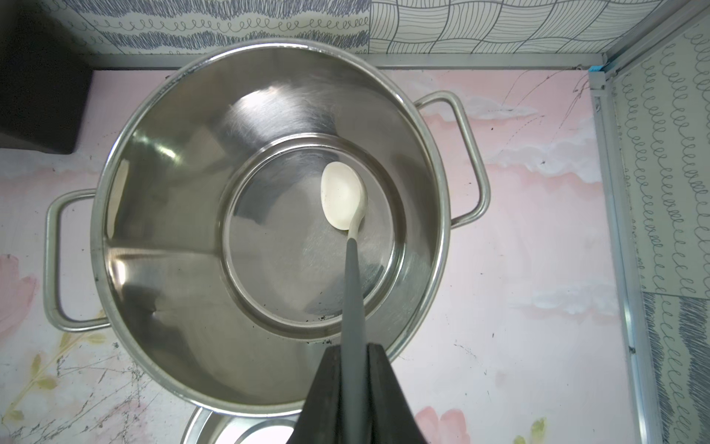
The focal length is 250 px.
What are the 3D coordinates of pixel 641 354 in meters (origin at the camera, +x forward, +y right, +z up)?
(0.337, 0.395, -0.175)

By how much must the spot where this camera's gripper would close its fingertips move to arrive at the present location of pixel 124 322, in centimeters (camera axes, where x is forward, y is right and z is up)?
(7.8, -16.0, -1.9)

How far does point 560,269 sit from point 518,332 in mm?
98

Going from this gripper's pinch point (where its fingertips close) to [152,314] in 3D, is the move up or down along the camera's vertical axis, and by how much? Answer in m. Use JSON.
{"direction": "down", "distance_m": 0.022}

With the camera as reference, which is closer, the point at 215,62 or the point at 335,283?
the point at 215,62

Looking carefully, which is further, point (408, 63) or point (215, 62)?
point (408, 63)

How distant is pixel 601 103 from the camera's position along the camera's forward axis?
38.2cm

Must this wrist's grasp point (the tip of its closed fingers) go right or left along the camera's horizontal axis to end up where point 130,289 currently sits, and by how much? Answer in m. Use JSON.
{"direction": "left", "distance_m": 0.170}

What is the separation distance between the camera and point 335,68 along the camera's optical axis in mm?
215

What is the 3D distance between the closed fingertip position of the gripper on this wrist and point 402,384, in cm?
27.6

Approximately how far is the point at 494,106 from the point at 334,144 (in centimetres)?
24.6

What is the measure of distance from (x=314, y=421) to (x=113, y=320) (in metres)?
0.192

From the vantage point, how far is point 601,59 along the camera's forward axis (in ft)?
1.302

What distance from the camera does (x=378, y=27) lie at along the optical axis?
1.185 feet

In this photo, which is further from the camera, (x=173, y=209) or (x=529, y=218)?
(x=529, y=218)

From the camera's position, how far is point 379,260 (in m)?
0.336

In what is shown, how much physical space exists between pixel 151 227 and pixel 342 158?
23.0 cm

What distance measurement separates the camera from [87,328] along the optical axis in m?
0.171

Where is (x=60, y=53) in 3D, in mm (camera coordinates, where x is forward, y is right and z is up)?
(346, -407, 212)

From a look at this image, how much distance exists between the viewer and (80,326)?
17.0cm

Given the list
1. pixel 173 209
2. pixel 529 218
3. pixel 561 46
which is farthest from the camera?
pixel 561 46

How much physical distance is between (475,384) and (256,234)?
342mm

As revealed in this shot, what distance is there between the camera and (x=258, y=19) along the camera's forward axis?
0.353 metres

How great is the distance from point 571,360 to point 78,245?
689mm

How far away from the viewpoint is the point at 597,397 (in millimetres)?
311

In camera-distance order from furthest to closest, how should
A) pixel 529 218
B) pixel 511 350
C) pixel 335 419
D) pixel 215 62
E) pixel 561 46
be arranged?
pixel 561 46
pixel 529 218
pixel 511 350
pixel 215 62
pixel 335 419

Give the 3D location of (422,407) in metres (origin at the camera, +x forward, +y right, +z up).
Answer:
(0.313, 0.090, -0.225)
